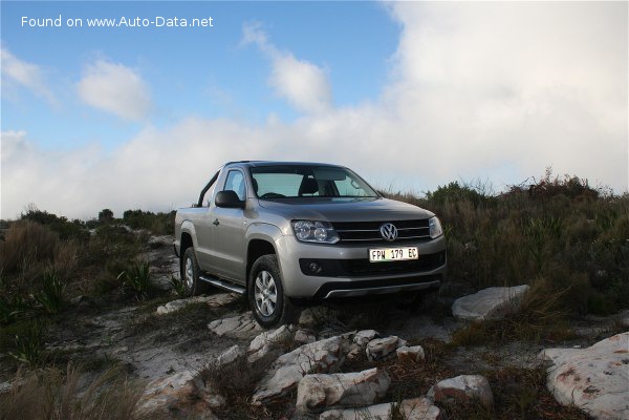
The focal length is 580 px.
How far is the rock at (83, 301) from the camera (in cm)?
886.7
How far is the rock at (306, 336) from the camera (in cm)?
550.4
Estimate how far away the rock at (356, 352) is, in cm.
503.3
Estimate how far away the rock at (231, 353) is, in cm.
497.1
